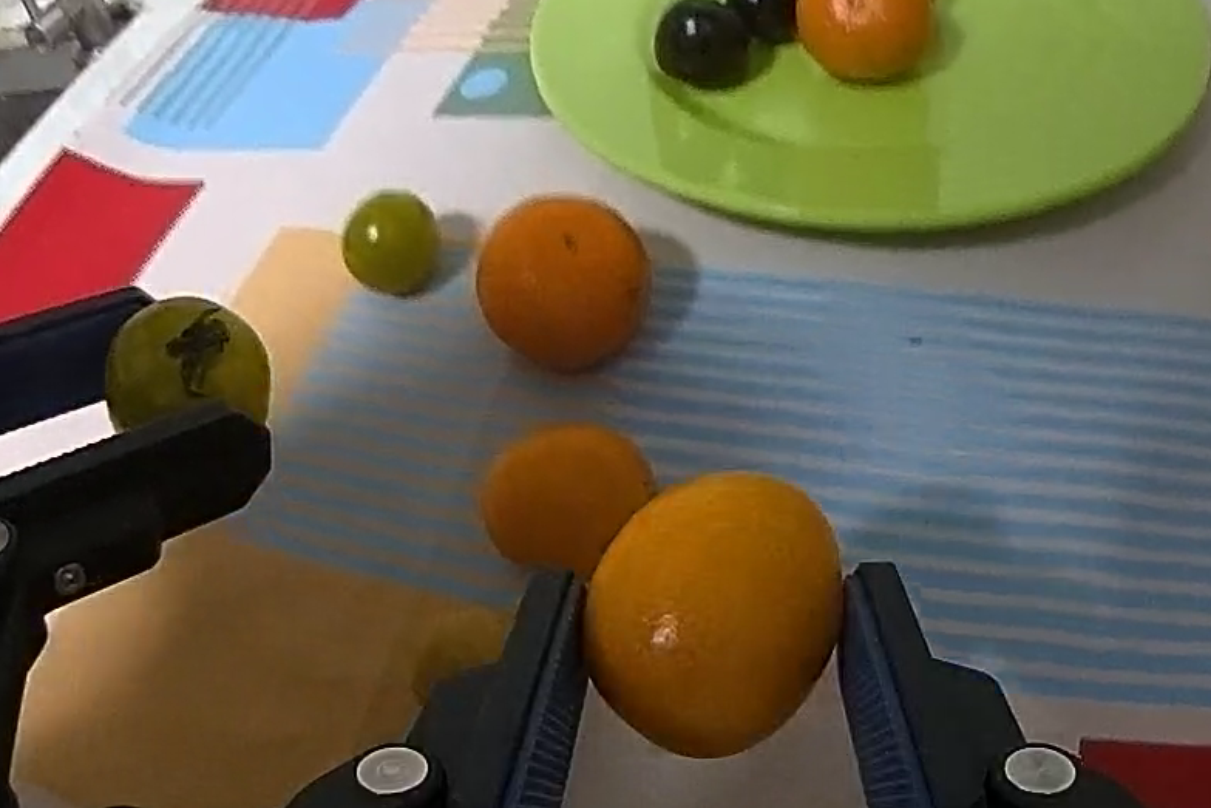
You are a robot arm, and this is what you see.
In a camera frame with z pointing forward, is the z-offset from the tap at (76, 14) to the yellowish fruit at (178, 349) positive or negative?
Negative

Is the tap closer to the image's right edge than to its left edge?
No

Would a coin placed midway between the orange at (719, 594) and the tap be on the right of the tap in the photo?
Yes

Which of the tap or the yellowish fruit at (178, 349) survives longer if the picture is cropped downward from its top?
The yellowish fruit

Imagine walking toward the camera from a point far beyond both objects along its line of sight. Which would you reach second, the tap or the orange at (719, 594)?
The orange

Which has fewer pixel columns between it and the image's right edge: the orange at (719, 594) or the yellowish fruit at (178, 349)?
The orange

